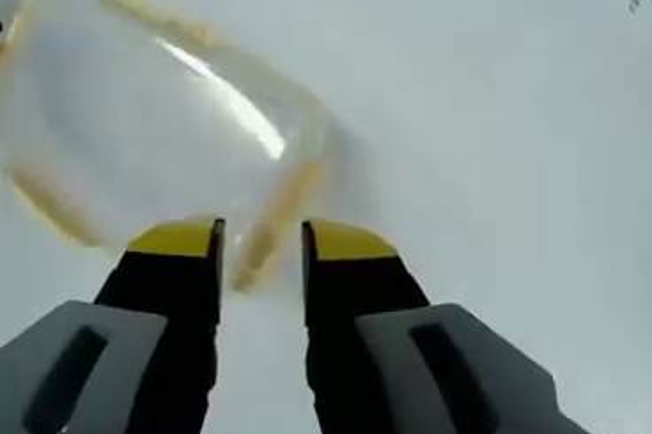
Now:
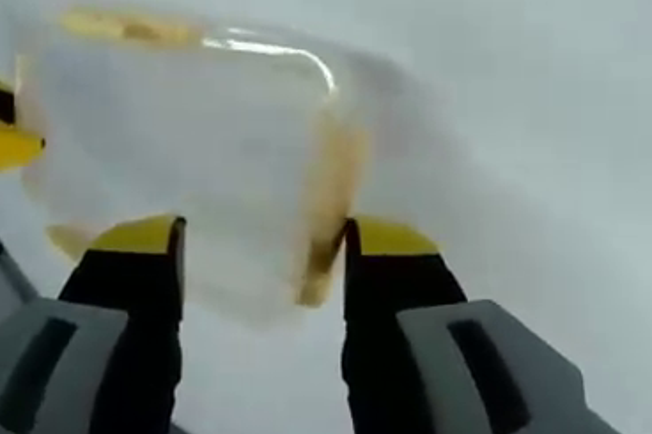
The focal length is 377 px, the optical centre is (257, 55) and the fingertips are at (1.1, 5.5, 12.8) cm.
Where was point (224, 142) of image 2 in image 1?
[190, 138]
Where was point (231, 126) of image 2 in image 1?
[202, 127]
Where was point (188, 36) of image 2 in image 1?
[189, 33]
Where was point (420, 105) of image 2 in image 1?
[363, 158]
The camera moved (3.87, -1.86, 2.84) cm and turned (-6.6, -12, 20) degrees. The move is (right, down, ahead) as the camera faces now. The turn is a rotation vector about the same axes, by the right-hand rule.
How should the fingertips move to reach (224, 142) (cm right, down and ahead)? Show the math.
In image 1: (190, 138)
Lens distortion: small
Corrected for the turn = (190, 138) rotated by (6.6, 12, -20) degrees = (293, 97)
Disparity in x = 293 - 224 = 69 px
Pixels from centre = 293 - 257 = 36 px
Depth = (focal length · move right - pixels from centre · move ahead) / disparity = (377 · 3.87 - 36 · 2.84) / 69 = (1458.99 - 102.24) / 69 = 1356.75 / 69 = 19.7 cm
Right of the camera = (x - centre x) · depth / focal length = (224 - 257) · 19.7 / 377 = -1.7 cm
Down from the camera = (y - centre y) · depth / focal length = (142 - 55) · 19.7 / 377 = 4.5 cm
Offset = (right, down, depth) - fingertips = (-1.7, 4.5, 19.7) - (1.1, 5.5, 12.8) = (-2.8, -1.0, 6.9) cm
Between the fingers? no
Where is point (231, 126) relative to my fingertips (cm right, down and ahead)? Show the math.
In image 1: (202, 127)
Lens distortion: small
Corrected for the turn = (202, 127) rotated by (6.6, 12, -20) degrees = (300, 84)
Disparity in x = 300 - 231 = 69 px
Pixels from centre = 300 - 257 = 43 px
Depth = (focal length · move right - pixels from centre · move ahead) / disparity = (377 · 3.87 - 43 · 2.84) / 69 = (1458.99 - 122.12) / 69 = 1336.87 / 69 = 19.4 cm
Right of the camera = (x - centre x) · depth / focal length = (231 - 257) · 19.4 / 377 = -1.3 cm
Down from the camera = (y - centre y) · depth / focal length = (126 - 55) · 19.4 / 377 = 3.7 cm
Offset = (right, down, depth) - fingertips = (-1.3, 3.7, 19.4) - (1.1, 5.5, 12.8) = (-2.4, -1.8, 6.6) cm
Between the fingers? no
